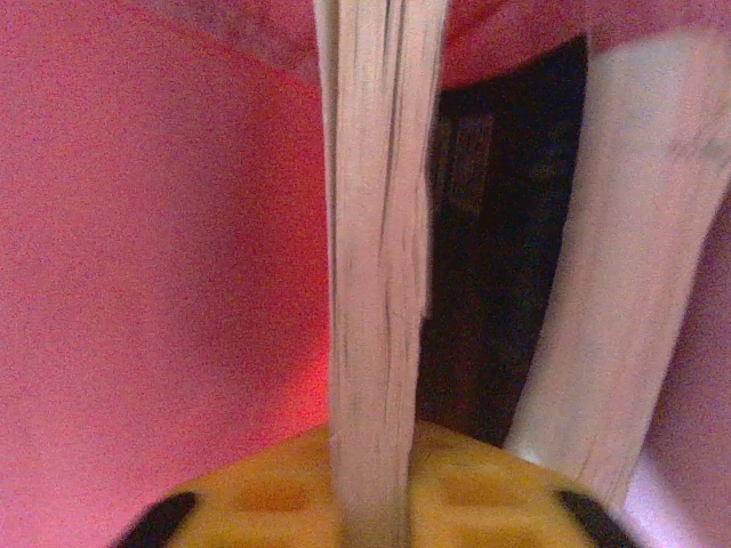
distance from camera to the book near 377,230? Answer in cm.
6.2

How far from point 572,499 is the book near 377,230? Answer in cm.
4.5

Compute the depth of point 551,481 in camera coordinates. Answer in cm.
6.6

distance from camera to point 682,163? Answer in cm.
6.8

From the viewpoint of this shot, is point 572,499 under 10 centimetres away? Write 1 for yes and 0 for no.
1

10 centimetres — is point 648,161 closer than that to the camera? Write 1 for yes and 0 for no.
1

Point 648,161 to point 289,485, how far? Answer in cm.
7.5

